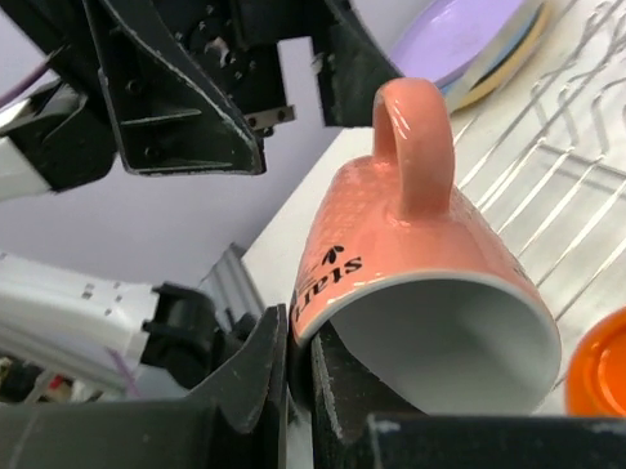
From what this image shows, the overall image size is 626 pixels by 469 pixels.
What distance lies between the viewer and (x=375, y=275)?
0.349 feet

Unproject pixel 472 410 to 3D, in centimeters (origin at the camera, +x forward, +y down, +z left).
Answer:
(14.3, 5.0, -4.5)

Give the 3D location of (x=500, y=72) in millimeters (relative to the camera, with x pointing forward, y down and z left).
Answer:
(510, -162, -187)

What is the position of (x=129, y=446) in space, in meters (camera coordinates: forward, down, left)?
(0.032, 0.014, 0.012)

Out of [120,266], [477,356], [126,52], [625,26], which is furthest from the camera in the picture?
[120,266]

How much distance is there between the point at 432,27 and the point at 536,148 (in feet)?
0.848

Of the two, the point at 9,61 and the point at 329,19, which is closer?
the point at 329,19

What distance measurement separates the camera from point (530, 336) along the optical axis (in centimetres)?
13.0

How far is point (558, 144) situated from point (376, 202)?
0.374 meters

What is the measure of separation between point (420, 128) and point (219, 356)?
47.4cm

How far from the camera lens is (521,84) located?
20.29 inches

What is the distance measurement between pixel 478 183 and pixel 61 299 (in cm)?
41.1

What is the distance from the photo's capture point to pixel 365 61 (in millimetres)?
249

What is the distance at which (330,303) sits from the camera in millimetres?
108

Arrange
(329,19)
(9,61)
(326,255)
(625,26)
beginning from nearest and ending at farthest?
(326,255)
(329,19)
(625,26)
(9,61)

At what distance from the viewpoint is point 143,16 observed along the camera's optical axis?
201mm

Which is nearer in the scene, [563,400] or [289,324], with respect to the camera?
[289,324]

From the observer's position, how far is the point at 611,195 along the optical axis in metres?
0.374

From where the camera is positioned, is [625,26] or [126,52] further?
[625,26]

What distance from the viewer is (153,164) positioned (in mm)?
225

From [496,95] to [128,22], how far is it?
43.4 centimetres

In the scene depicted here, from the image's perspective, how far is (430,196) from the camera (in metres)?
0.113

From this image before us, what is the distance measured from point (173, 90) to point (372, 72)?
0.324 feet
